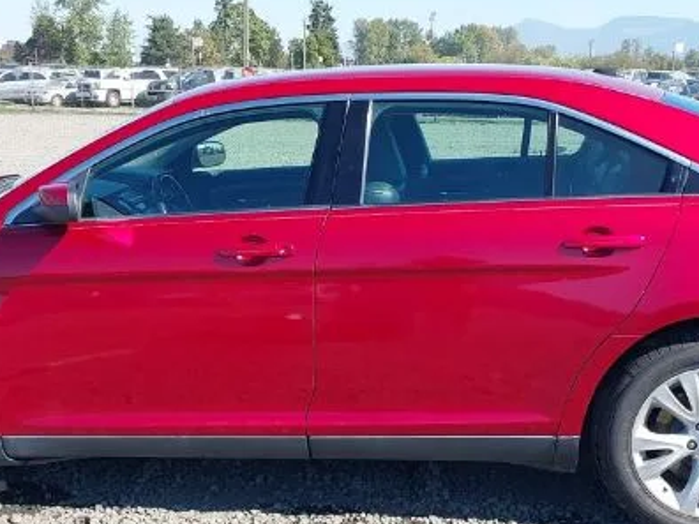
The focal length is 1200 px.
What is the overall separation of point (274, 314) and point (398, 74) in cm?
107

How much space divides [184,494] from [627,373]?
186 centimetres

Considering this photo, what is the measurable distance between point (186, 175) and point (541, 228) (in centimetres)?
144

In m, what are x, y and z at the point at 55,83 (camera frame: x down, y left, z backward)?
(-7.78, 12.82, -52.18)

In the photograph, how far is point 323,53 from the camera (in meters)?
71.7

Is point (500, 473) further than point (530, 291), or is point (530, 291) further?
point (500, 473)

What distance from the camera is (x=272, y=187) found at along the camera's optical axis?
4.52m

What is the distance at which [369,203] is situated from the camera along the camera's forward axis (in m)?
4.33

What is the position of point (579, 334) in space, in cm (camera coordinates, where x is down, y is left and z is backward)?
(25, -80, -415)

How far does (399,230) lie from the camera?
4.23 meters

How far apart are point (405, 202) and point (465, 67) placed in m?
0.72

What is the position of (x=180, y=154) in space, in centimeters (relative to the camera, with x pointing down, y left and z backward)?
(-42, 66, -469)

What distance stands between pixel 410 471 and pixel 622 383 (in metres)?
1.22

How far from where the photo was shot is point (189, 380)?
4.37 metres

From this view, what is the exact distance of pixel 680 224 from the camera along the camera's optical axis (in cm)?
411

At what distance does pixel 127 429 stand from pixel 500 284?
1.49m

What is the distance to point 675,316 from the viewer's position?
4.10m

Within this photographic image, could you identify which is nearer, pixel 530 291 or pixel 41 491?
pixel 530 291

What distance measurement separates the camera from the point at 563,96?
4.37m

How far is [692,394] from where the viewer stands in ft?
13.7
